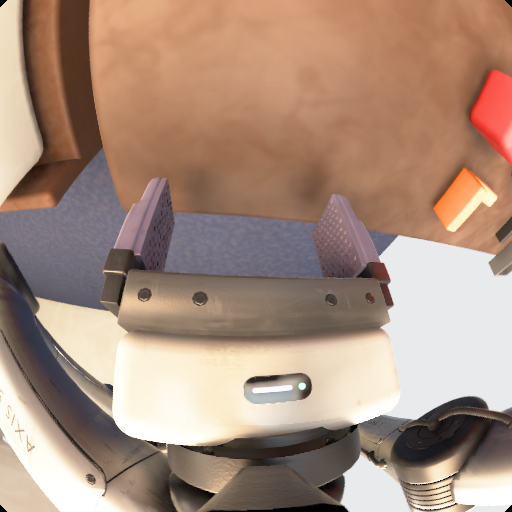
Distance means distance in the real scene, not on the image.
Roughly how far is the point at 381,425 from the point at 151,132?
39.6cm

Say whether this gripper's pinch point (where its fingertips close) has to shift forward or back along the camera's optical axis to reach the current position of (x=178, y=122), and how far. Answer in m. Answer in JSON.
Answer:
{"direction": "back", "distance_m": 0.029}

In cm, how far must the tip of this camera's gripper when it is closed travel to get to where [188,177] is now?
4.7

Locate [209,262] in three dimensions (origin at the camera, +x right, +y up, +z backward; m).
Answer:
(-0.381, -0.053, -1.738)

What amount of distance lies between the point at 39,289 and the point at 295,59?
13.252 feet

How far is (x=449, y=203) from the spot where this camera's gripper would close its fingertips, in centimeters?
18.1

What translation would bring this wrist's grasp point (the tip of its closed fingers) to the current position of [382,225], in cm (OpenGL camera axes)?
(12.5, -0.1, -5.2)

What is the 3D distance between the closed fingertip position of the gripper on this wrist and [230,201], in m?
0.030

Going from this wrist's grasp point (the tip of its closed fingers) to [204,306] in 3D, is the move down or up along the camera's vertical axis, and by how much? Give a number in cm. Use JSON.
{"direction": "down", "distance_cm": 4.5}

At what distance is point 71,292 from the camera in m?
2.176

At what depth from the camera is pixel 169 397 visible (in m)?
0.044

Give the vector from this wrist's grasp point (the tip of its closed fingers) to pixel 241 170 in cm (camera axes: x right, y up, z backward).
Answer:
(-0.6, 2.5, -0.3)

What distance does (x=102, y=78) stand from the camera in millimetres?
66

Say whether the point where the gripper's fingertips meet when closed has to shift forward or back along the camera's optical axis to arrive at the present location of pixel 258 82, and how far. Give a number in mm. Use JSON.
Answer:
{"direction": "back", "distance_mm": 44}

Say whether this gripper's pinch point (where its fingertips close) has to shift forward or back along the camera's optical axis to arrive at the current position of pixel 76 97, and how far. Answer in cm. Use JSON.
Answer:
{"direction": "forward", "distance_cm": 22.1}

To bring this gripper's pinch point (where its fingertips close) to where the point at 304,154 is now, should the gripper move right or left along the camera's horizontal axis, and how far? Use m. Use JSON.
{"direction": "right", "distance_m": 0.034}

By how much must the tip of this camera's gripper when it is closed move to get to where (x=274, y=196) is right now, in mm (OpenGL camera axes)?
(17, 13, -22)

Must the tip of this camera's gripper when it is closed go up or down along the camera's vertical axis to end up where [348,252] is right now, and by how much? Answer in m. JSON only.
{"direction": "down", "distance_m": 0.028}

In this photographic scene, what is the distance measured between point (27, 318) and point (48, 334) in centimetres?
15.2

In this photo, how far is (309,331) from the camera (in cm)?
6.2
